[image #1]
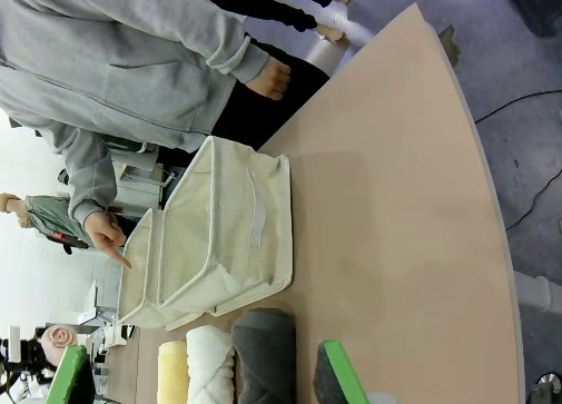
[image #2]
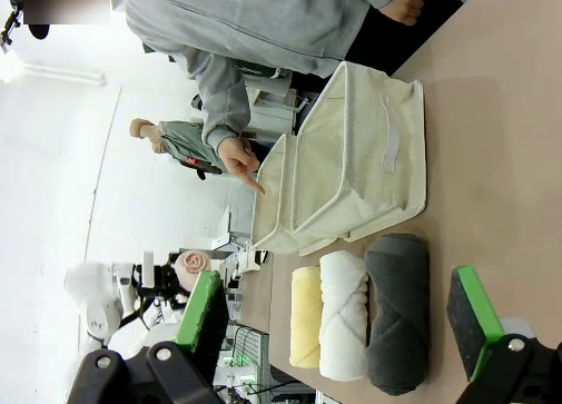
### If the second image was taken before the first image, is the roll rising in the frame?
No.

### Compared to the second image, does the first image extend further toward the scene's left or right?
Right.

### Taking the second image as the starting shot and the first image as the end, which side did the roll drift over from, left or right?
Right.

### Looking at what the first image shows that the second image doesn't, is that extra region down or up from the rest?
Up.

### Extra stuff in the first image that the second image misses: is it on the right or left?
Right.

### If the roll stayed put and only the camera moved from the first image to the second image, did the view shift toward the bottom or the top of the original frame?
The bottom.

